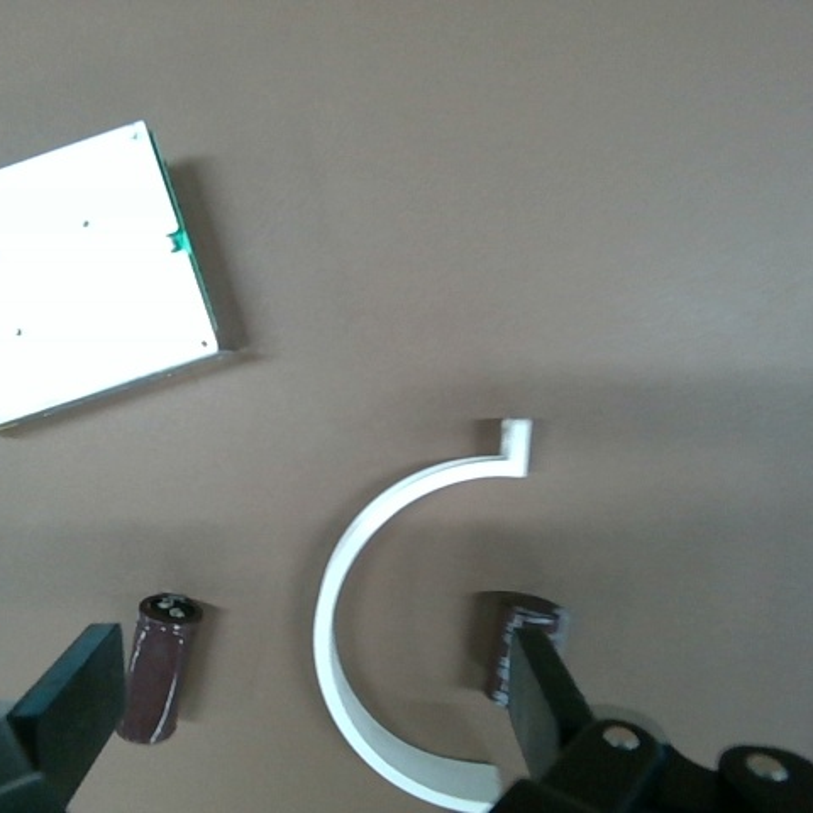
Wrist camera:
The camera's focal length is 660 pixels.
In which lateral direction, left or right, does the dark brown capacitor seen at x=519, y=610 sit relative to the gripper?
right
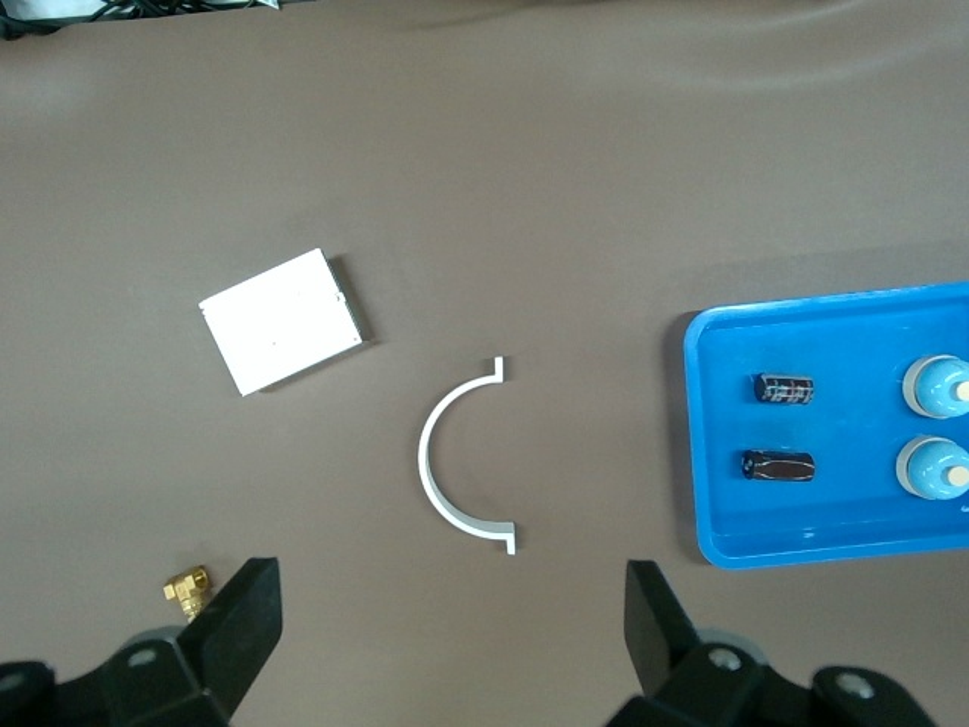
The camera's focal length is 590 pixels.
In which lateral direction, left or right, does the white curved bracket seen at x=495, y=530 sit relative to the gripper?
right
